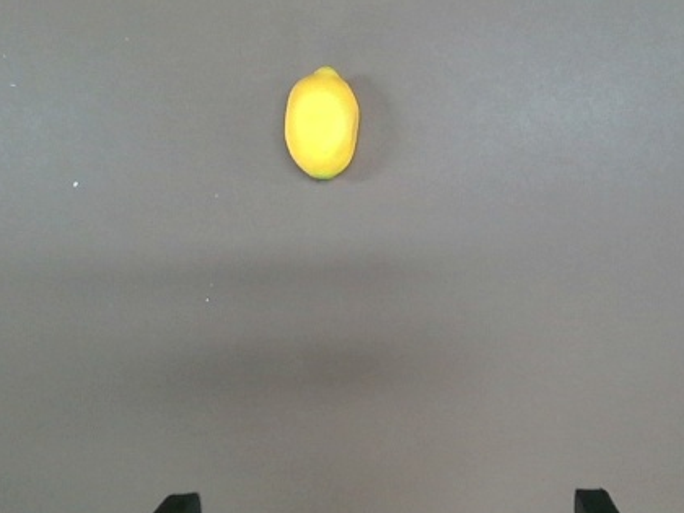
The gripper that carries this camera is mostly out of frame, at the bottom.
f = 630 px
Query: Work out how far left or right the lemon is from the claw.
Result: Left by 0.071 m.
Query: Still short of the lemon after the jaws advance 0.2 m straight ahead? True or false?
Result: True.
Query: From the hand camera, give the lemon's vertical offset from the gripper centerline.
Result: Up by 0.151 m.
